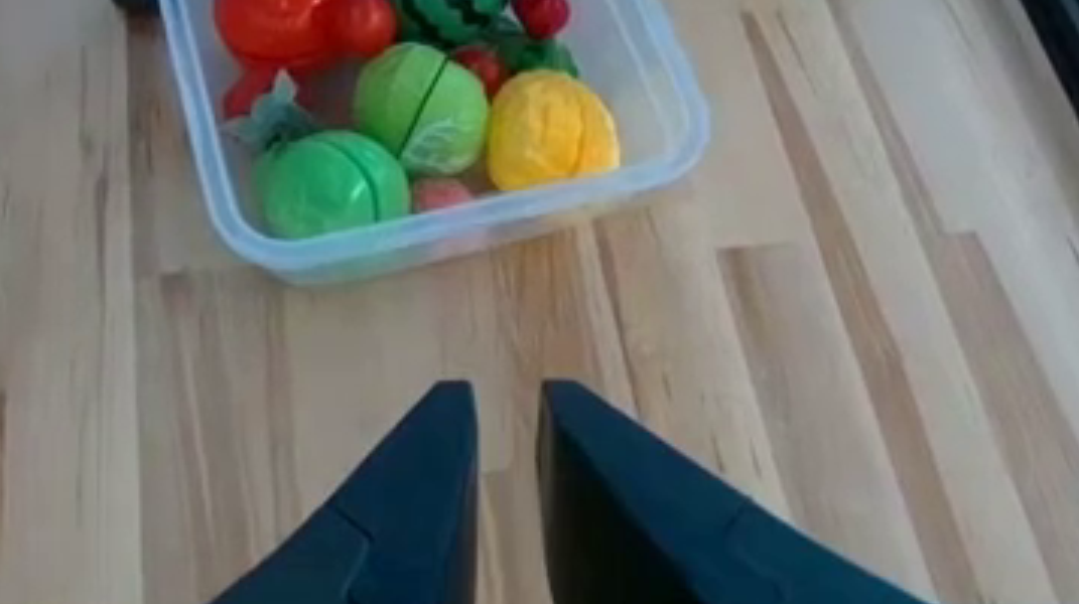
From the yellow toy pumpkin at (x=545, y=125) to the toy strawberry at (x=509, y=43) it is 2 inches.
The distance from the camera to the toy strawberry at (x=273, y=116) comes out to 15 inches.
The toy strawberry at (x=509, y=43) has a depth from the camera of 16 inches.
